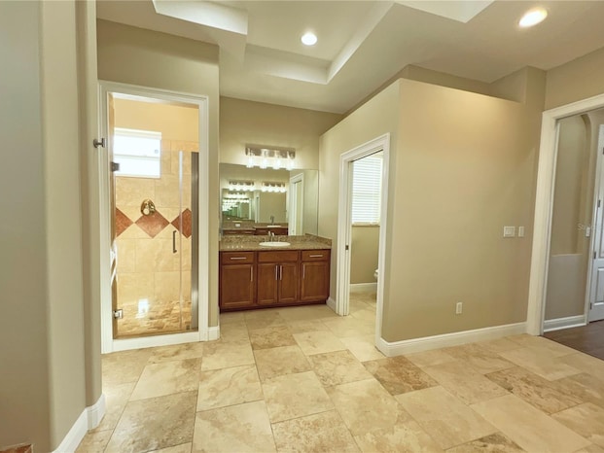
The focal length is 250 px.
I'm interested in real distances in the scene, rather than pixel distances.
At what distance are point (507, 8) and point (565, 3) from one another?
0.42 metres

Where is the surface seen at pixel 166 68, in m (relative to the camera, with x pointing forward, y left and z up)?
(2.38, 1.29, 1.51)

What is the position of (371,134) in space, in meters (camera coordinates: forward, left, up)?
(2.73, -0.76, 1.01)

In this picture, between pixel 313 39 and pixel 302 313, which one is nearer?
pixel 313 39

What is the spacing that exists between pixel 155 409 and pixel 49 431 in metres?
0.60

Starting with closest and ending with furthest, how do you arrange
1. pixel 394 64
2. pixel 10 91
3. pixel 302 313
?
1. pixel 10 91
2. pixel 394 64
3. pixel 302 313

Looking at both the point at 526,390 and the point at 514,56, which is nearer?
the point at 526,390

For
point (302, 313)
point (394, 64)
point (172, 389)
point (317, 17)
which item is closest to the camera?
point (172, 389)

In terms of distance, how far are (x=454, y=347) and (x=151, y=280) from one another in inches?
151

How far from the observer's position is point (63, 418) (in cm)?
132

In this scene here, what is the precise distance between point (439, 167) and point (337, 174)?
135 centimetres

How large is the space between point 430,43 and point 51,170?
126 inches

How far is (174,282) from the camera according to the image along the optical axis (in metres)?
3.31

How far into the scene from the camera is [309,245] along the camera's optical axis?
12.5 feet

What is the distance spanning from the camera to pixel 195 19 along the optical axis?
7.17 feet

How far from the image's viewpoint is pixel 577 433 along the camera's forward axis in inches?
63.0

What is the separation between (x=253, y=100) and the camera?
3752 mm

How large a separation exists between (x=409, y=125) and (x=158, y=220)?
10.8ft

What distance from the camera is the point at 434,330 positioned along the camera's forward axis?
2.61 metres

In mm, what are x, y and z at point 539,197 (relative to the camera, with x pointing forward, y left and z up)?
(2902, -2775, 335)

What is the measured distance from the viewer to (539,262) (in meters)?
2.92

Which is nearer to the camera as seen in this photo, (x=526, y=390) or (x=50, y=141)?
(x=50, y=141)

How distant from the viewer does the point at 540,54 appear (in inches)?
102
